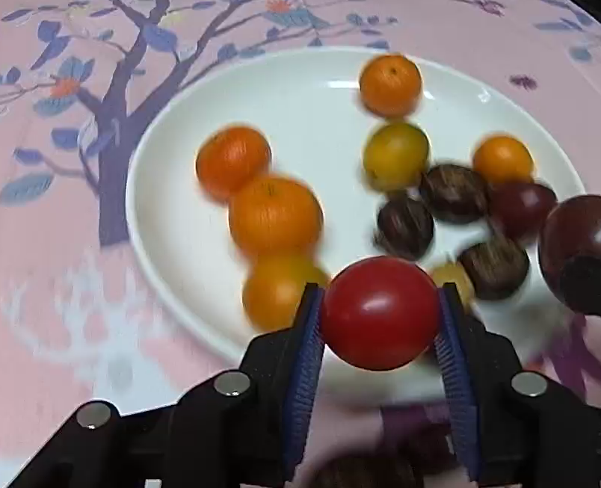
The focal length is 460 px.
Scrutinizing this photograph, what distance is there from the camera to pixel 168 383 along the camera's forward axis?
0.196m

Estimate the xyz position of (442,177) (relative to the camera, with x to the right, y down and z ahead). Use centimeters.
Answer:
(7.7, -3.6, 24.2)

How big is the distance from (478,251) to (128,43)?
0.347 meters

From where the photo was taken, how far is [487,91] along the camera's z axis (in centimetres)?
29.2

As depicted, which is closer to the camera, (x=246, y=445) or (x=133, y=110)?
(x=246, y=445)

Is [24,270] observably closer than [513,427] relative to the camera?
No

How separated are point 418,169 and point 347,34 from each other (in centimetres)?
21.7

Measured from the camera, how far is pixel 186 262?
22.3 centimetres

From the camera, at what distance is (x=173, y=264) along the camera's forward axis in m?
0.210

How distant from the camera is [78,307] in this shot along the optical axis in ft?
0.708

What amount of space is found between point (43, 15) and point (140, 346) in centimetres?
41.6

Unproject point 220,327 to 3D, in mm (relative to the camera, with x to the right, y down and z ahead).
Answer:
(-34, 35, 189)

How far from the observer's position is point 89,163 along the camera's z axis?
27.9cm

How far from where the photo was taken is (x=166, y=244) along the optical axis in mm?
220

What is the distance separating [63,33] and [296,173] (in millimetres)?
309

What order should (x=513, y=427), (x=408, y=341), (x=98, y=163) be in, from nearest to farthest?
(x=513, y=427) < (x=408, y=341) < (x=98, y=163)

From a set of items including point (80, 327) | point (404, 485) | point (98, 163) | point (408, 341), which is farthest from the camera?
point (98, 163)

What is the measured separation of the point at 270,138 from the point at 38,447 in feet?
0.735

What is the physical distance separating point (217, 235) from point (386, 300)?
0.498ft

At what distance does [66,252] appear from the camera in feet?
0.774

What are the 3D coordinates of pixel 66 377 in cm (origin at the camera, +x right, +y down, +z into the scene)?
(-11.2, 6.5, 19.3)

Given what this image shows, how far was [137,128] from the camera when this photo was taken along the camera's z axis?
30.1 centimetres
